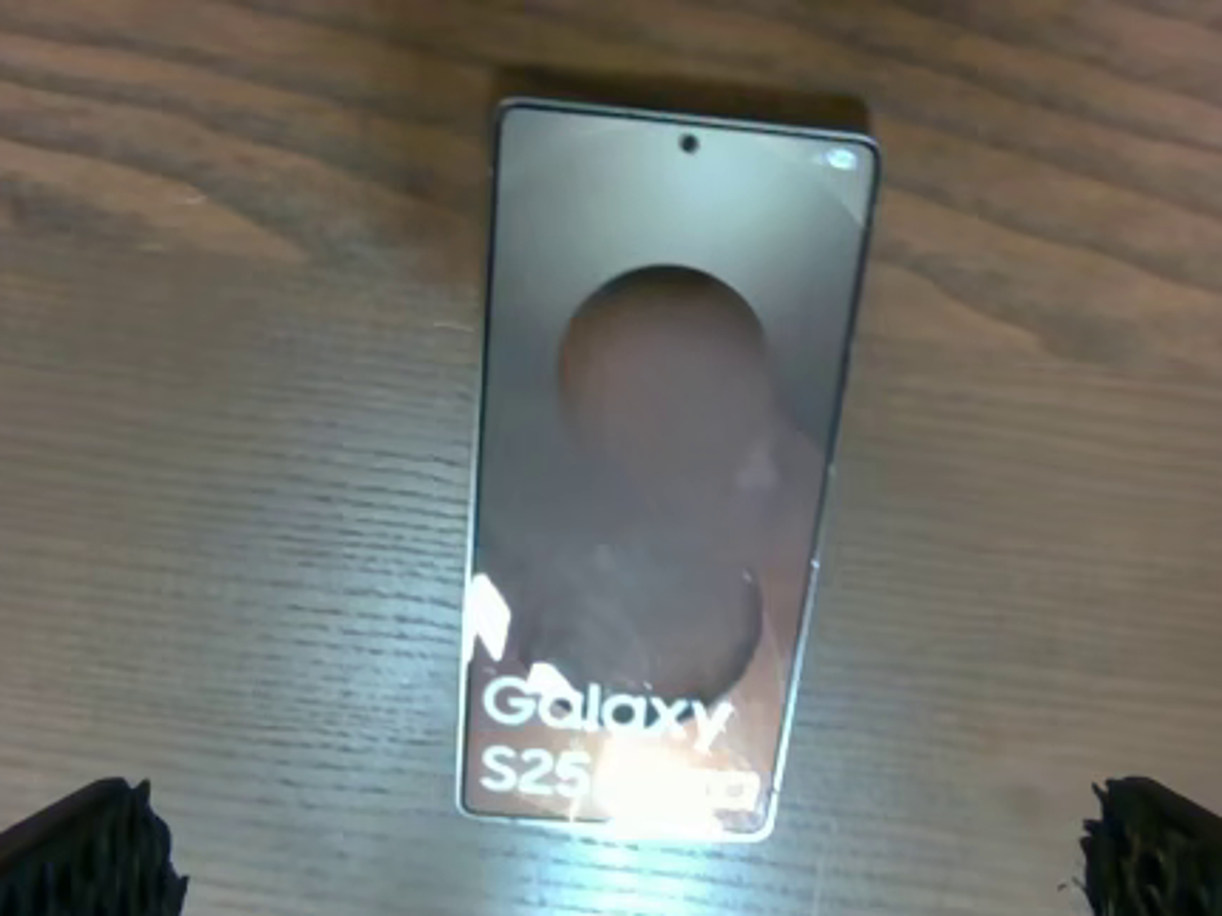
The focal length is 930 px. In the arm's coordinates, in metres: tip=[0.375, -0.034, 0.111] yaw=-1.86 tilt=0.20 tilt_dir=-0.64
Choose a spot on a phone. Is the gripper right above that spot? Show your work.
Phone: at (667, 466)
Where the gripper would land: (584, 526)
Gap right in the image ~ 0.018 m
Gap up in the image ~ 0.013 m
Image right, in the arm's axes = (cos(yaw), sin(yaw)) = (cos(-1.86), sin(-1.86)) = (-0.285, -0.958)
Image up, in the arm's axes = (-sin(yaw), cos(yaw)) = (0.958, -0.285)
Move = gap right * image right + gap up * image up = 0.018 * (-0.285, -0.958) + 0.013 * (0.958, -0.285) = (0.007, -0.021) m
Goal = tip + move = (0.375, -0.034) + (0.007, -0.021) = (0.382, -0.055) m
Distance to move = sqrt(0.007**2 + (-0.021)**2) = 0.022 m
Lined up (within 0.02 m)? 0.022 >= 0.02, so no
